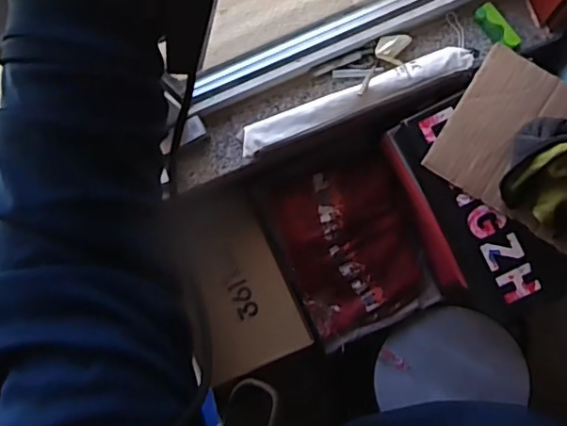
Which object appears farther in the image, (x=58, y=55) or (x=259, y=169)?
(x=259, y=169)

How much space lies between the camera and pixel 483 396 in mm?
1024

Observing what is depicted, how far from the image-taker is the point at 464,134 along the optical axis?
0.719m

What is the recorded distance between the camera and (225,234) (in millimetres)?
985

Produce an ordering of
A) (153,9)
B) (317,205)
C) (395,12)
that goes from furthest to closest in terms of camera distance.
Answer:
1. (317,205)
2. (395,12)
3. (153,9)

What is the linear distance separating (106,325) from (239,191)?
0.729 metres

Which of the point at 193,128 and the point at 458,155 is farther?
the point at 193,128

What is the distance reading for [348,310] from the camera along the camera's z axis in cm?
99.5

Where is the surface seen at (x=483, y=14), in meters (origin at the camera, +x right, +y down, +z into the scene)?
(0.294, -0.291, 0.818)

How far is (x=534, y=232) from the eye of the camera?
715mm

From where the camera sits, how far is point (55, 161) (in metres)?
0.266

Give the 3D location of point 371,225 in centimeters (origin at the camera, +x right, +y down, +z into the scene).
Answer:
(15.5, 2.2, 97.6)

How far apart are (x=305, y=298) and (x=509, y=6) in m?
0.573

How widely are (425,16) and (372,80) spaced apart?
0.397 ft

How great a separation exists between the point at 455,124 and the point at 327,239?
0.325 m

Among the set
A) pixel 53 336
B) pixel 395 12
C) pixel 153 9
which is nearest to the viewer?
pixel 53 336

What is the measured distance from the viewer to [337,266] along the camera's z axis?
977 millimetres

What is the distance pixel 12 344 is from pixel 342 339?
793 mm

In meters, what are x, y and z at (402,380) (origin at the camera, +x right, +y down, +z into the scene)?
(0.224, 0.315, 1.048)

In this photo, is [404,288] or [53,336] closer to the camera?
[53,336]

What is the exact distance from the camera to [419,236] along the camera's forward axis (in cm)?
99.8

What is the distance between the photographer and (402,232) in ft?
3.247

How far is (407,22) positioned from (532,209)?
320 millimetres
